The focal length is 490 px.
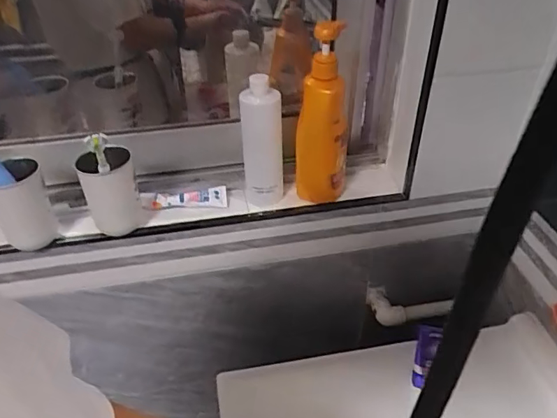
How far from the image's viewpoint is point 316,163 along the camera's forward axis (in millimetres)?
797

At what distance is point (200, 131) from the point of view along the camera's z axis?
0.877m

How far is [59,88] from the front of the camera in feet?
3.042

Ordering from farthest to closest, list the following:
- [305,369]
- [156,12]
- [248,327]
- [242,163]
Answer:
1. [156,12]
2. [248,327]
3. [242,163]
4. [305,369]

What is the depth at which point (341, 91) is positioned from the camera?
28.12 inches

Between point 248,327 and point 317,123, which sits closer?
point 317,123

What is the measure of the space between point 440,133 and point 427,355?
0.423 m

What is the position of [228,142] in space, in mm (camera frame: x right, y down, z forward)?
(-87, -117, 868)

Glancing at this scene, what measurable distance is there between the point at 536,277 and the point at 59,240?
76.5cm

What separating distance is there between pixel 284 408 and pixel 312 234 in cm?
28.2

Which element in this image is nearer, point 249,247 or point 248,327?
point 249,247

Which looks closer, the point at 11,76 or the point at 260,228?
the point at 260,228

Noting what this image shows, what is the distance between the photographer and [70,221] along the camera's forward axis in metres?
0.786

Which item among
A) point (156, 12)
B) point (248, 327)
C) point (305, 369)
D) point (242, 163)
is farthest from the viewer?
point (156, 12)

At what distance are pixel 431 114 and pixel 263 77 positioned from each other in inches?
12.54

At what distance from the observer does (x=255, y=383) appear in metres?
0.738

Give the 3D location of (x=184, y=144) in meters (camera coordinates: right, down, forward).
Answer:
(-0.171, -0.118, 0.902)

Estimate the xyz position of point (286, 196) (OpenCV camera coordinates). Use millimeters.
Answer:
(13, -22, 827)

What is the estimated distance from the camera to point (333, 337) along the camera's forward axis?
39.60 inches

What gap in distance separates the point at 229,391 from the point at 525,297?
524 mm

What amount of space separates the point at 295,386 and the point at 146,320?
0.314 meters

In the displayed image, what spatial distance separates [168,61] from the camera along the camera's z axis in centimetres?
151.1

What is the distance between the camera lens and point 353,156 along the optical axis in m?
0.954
